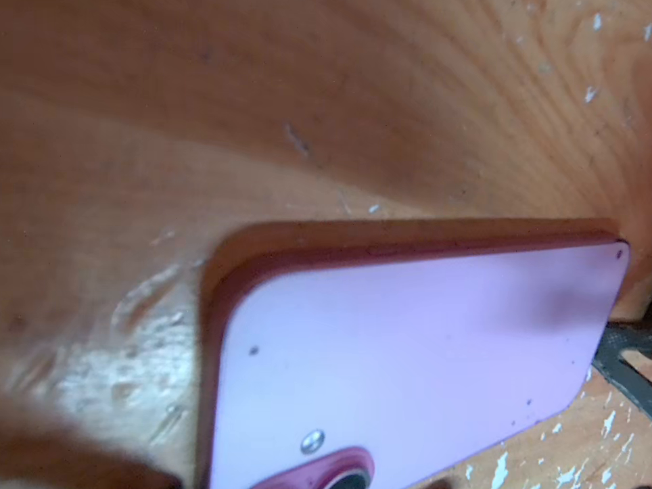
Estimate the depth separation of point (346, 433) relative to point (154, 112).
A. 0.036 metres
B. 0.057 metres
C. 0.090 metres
A
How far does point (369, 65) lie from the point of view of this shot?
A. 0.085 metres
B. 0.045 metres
A
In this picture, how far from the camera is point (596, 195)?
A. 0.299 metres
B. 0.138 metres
B
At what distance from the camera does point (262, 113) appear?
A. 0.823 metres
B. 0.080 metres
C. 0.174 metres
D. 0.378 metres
B
